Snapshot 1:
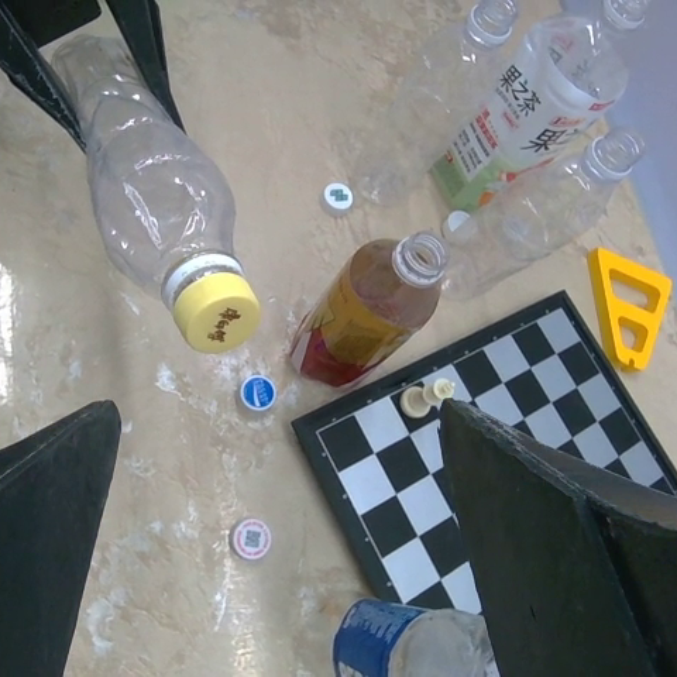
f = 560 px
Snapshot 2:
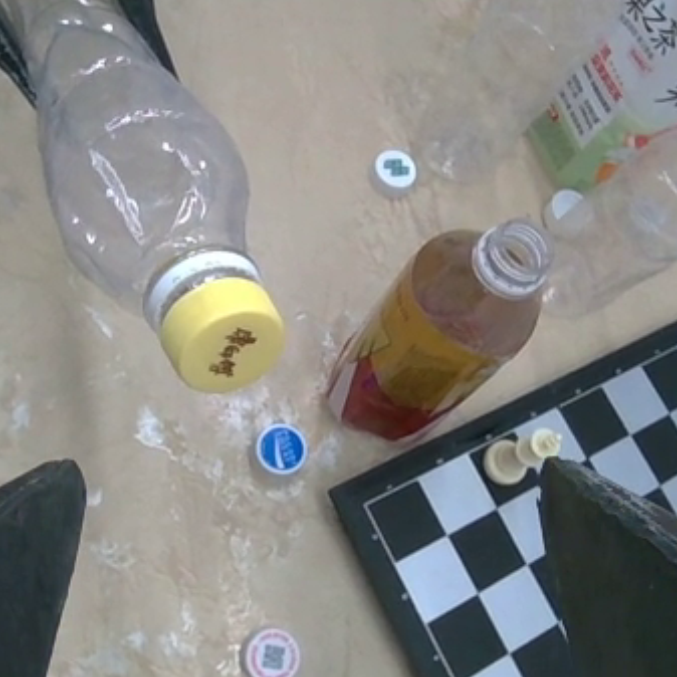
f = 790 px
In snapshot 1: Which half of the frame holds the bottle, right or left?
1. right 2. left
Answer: 2. left
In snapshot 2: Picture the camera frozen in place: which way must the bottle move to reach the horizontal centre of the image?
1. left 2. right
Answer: 2. right
